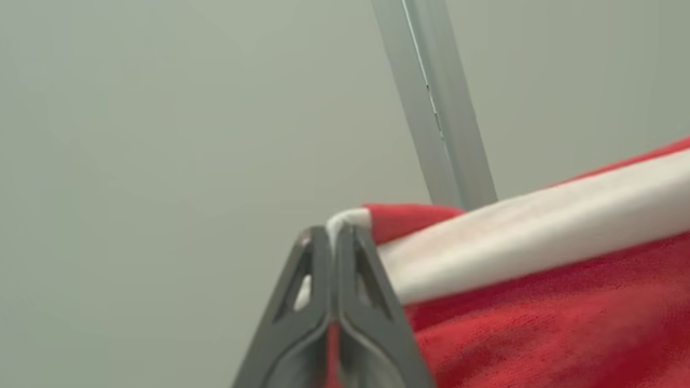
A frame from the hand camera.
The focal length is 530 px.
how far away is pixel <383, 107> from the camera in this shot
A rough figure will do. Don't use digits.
fifty centimetres
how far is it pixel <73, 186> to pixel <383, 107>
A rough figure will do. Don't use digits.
twenty-nine centimetres
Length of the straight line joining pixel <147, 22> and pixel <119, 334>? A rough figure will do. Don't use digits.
twenty-nine centimetres
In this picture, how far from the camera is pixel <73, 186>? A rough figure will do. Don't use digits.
forty-six centimetres
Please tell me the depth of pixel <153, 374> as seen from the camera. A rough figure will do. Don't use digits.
forty-nine centimetres
